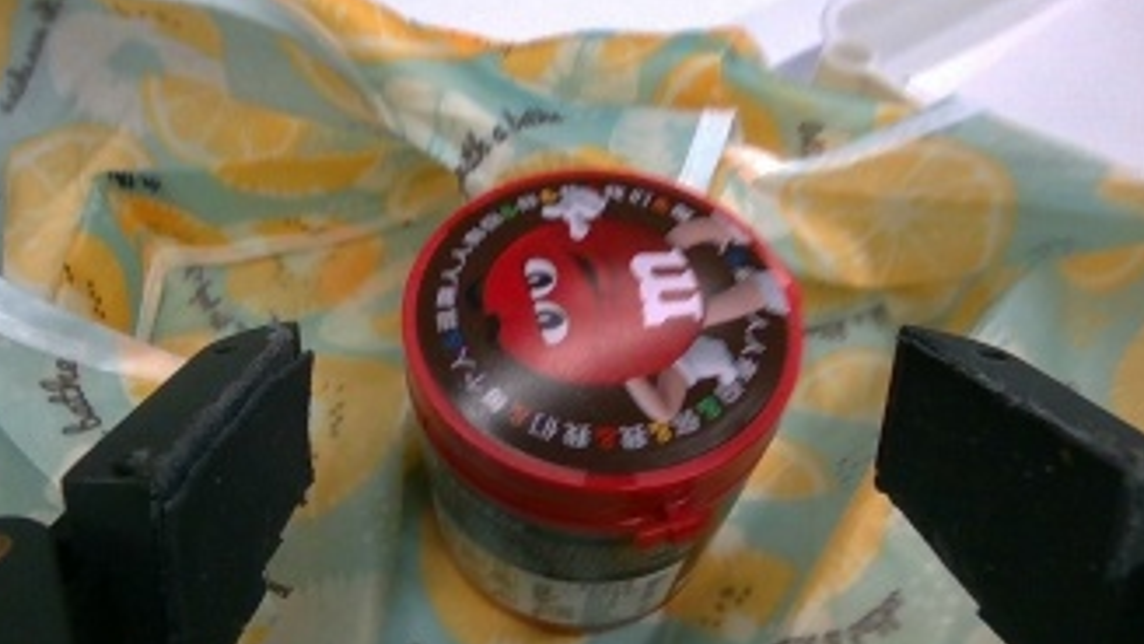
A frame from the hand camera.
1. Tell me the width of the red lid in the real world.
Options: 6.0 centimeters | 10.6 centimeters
6.0 centimeters
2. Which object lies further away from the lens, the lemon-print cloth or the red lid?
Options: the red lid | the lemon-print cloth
the lemon-print cloth
